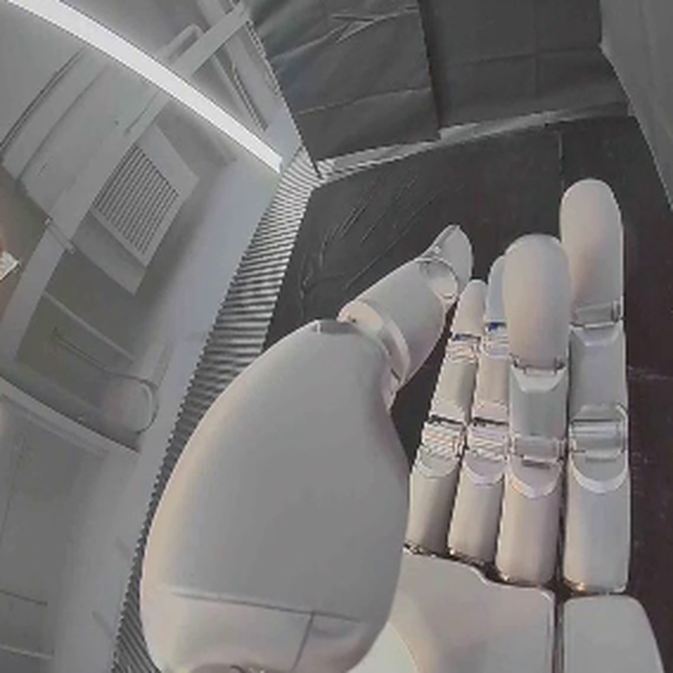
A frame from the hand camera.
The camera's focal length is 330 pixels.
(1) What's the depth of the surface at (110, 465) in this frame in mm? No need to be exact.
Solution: 1465 millimeters
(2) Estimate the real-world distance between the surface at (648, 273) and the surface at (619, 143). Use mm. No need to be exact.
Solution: 426 millimeters
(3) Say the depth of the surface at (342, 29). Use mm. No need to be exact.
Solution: 1009 millimeters
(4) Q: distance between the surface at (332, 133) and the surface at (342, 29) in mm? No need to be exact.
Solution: 378 millimeters
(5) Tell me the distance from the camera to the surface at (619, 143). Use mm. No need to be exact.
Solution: 704 millimeters
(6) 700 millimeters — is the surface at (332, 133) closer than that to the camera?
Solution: No
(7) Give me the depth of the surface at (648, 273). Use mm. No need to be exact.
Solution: 547 millimeters
